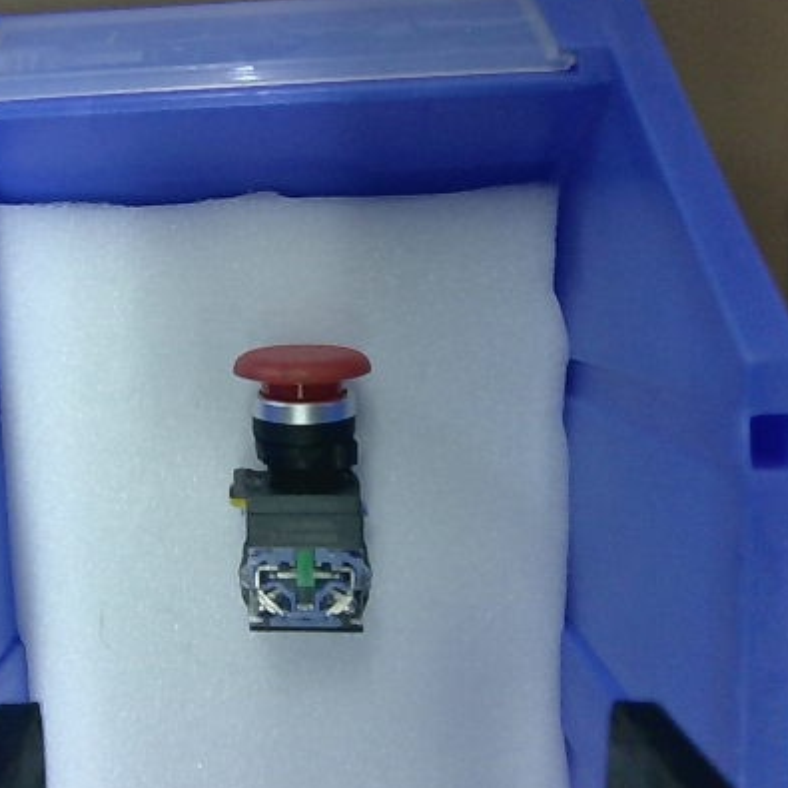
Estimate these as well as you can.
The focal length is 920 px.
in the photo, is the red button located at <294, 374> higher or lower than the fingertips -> higher
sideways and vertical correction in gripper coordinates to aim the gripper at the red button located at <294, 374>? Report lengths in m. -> 0.005 metres to the left, 0.052 metres up
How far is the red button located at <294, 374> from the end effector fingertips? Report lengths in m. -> 0.103 metres
